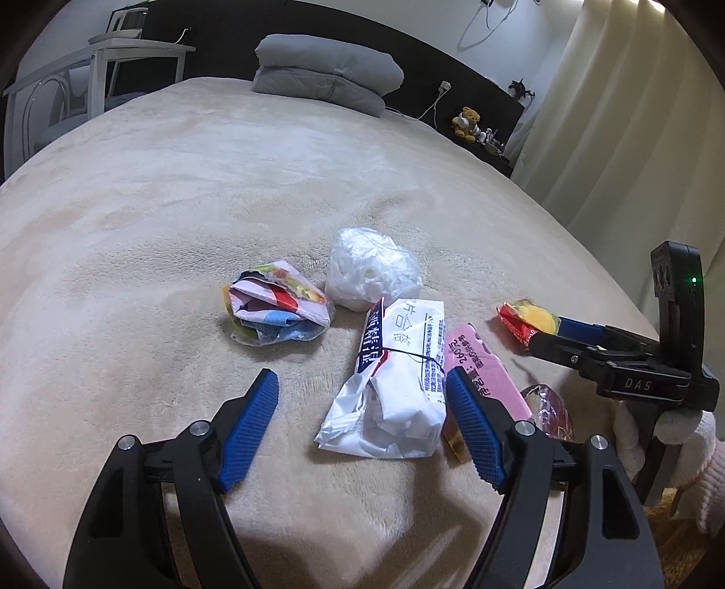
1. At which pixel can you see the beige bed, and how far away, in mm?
(181,190), 182 mm
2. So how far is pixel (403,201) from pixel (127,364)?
Approx. 279 mm
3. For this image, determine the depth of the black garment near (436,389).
I don't see any black garment in this image.
